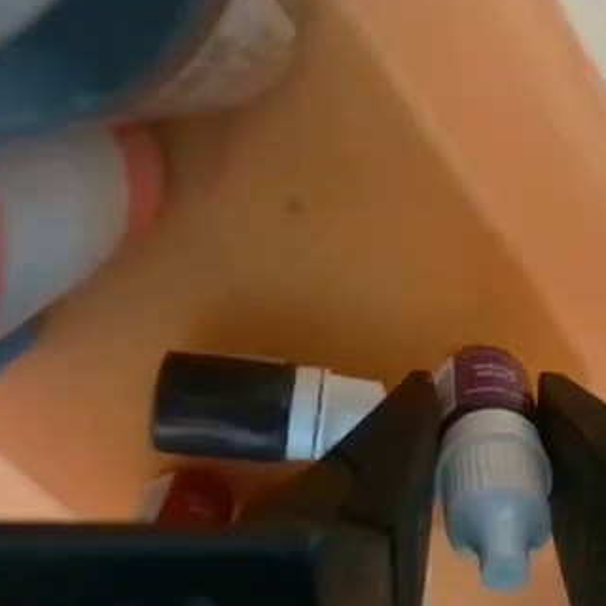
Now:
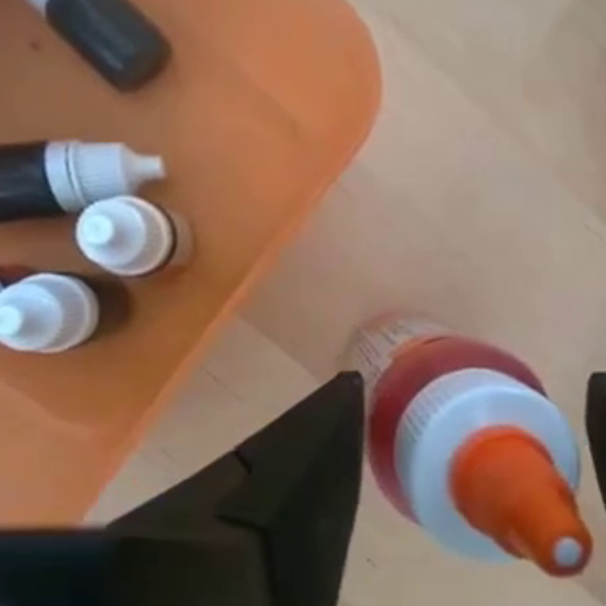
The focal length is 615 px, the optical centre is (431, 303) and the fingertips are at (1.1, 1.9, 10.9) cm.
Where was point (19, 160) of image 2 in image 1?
[259, 382]
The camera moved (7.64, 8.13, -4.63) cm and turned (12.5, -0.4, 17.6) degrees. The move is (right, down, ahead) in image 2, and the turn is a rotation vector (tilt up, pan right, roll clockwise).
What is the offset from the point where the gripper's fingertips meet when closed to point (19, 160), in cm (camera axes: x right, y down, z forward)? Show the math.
In image 1: (259, 382)
Lens distortion: small
Corrected for the turn = (259, 382) rotated by (-12.5, 0.4, -17.6) degrees = (308, 574)
Shift in y = 574 − 160 = 414 px
Pixels from centre = 574 − 303 = 271 px
Depth = (focal length × move down − pixels from centre × move ahead) / shift = (615 × 8.13 − 271 × (-4.63)) / 414 = (4999.95 − (-1254.73)) / 414 = 6254.68 / 414 = 15.1 cm
Right of the camera = (x − centre x) × depth / focal length = (19 − 431) × 15.1 / 615 = -10.1 cm
Down from the camera = (y − centre y) × depth / focal length = (160 − 303) × 15.1 / 615 = -3.5 cm
From the fingertips = (right, down, depth) − fingertips = (-10.1, -3.5, 15.1) − (1.1, 1.9, 10.9) = (-11.2, -5.4, 4.2) cm
Between the fingers? no
